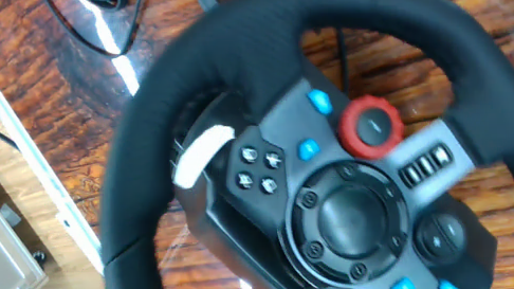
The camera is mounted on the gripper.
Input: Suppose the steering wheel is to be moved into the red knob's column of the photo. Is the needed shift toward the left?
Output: No.
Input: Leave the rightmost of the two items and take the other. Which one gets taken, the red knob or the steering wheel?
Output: The steering wheel.
